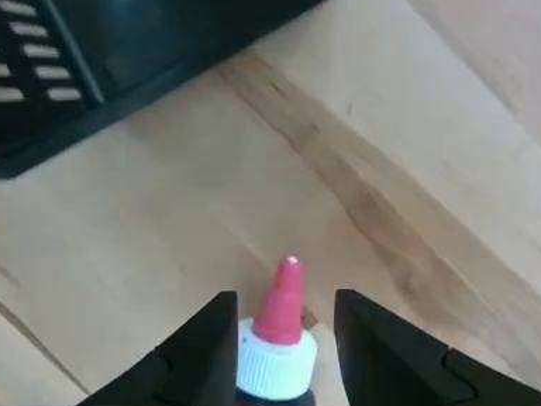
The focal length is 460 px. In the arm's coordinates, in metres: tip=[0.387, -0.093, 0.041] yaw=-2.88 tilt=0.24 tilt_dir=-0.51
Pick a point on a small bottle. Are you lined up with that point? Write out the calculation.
Small bottle: pixel (278, 347)
Spot straight below the gripper: (309, 266)
Error right in the picture ~ -0.008 m
Error up in the picture ~ -0.021 m
Picture right, in the arm's axes = (cos(yaw), sin(yaw)) = (cos(-2.88), sin(-2.88)) = (-0.966, -0.259)
Picture up, in the arm's axes = (-sin(yaw), cos(yaw)) = (0.259, -0.966)
Move = error right * picture right + error up * picture up = -0.008 * (-0.966, -0.259) + (-0.021) * (0.259, -0.966) = (0.002, 0.022) m
Target = tip + move = (0.387, -0.093) + (0.002, 0.022) = (0.389, -0.071) m
Length of the move = sqrt(0.002**2 + 0.022**2) = 0.022 m
Lined up (within 0.02 m)? 0.022 >= 0.02, so no
